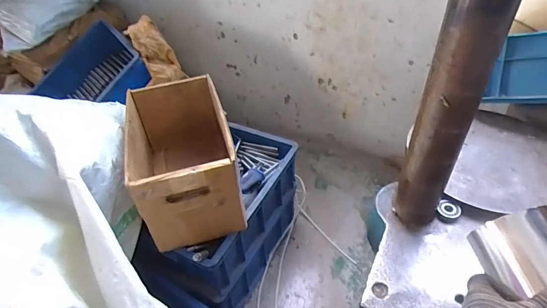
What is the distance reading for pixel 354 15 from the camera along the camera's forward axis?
1027 millimetres

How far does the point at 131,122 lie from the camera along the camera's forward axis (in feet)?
2.464

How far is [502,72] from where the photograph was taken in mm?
673

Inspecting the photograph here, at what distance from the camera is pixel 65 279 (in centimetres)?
53.8

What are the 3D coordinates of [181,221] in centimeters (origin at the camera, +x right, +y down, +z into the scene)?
(-17.4, 12.8, 68.9)

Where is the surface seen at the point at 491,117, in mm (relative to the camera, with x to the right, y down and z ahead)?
(434, -72, 724)

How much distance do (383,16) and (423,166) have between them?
0.649 m

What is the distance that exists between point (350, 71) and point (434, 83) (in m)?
0.737

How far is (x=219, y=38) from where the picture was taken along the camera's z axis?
1280mm

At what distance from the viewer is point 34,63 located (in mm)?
1196

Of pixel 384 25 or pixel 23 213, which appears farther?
pixel 384 25

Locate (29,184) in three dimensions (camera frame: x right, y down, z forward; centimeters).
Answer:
(-38.2, 4.7, 56.8)

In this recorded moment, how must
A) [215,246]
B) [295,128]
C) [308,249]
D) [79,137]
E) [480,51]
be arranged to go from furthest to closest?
[295,128] → [308,249] → [215,246] → [79,137] → [480,51]

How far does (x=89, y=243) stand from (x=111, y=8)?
1.083 m

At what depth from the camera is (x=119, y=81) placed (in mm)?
1055

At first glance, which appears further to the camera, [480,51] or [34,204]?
[34,204]

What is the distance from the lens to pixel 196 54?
135.5cm

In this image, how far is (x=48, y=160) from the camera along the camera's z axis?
556mm

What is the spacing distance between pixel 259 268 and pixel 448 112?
27.88 inches

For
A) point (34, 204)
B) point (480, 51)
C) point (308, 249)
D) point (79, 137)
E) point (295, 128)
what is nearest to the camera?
point (480, 51)

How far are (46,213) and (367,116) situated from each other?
96.4 cm

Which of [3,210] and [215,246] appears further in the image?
[215,246]

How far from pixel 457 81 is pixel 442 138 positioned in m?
0.087
